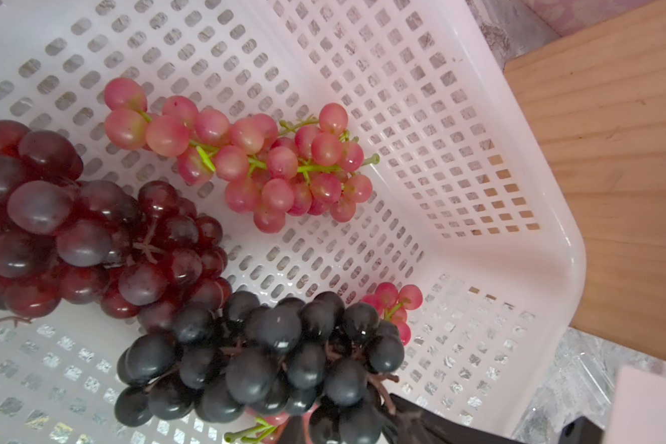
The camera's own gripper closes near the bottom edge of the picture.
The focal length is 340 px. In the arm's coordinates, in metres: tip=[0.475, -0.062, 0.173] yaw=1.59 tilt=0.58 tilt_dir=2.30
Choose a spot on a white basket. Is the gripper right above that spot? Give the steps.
White basket: pixel (252, 26)
Where the gripper would land: (298, 356)
Gap right in the image: about 0.004 m
Gap up in the image: about 0.162 m
Image right, in the arm's axes = (cos(yaw), sin(yaw)) = (cos(1.59), sin(1.59)) = (-0.019, 1.000)
Image up, in the arm's axes = (-sin(yaw), cos(yaw)) = (-1.000, -0.019)
Move = gap right * image right + gap up * image up = 0.004 * (-0.019, 1.000) + 0.162 * (-1.000, -0.019) = (-0.162, 0.001) m
New position = tip + move = (0.475, -0.062) + (-0.162, 0.001) = (0.313, -0.061) m
Length of the move = sqrt((-0.162)^2 + 0.001^2) = 0.162 m
Lined up (within 0.02 m)? 0.162 >= 0.02, so no
